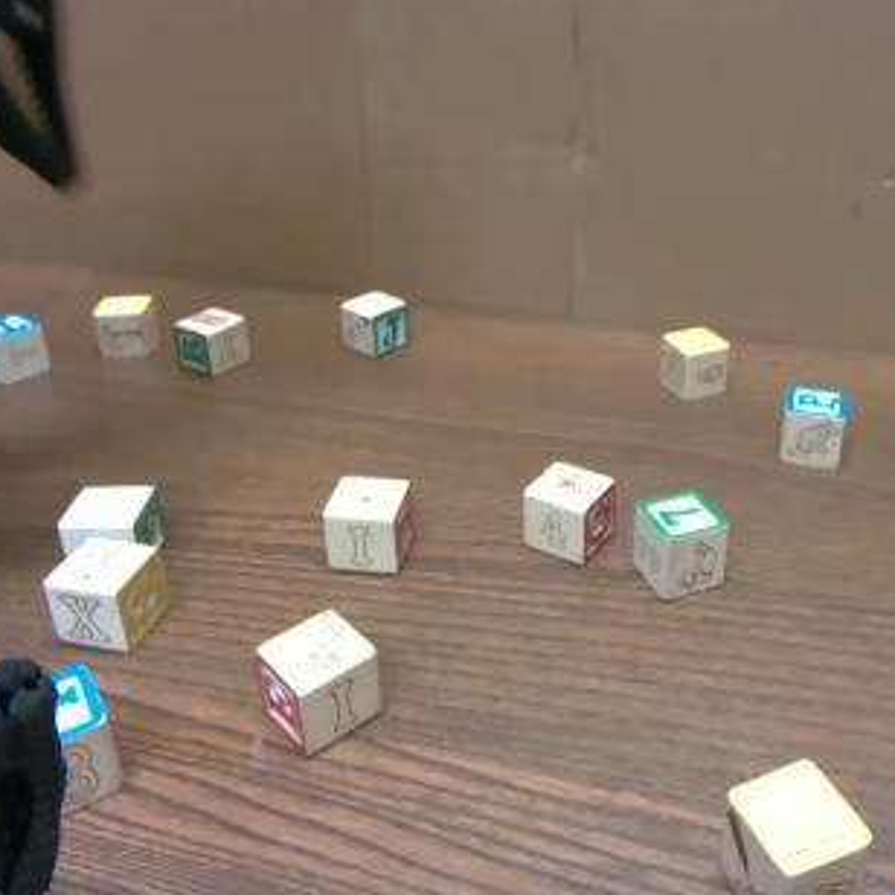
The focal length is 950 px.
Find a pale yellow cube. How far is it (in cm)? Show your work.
Position in the image: (791, 847)
Edge pixels: (727, 826), (867, 826)
Size in pixels = 867 - 727 = 140 px
True size ~ 3.8 cm
Depth = focal length * true size / size in pixels = 950 * 3.8 / 140 = 25.8 cm
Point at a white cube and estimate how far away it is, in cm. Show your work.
Position in the image: (321, 687)
Edge pixels: (268, 712), (371, 646)
Size in pixels = sqrt((371 - 268)**2 + (712 - 646)**2) = 122 px
True size ~ 4.1 cm
Depth = focal length * true size / size in pixels = 950 * 4.1 / 122 = 31.9 cm
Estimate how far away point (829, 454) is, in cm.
47.4
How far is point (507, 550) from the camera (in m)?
0.416
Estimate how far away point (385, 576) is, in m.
0.401
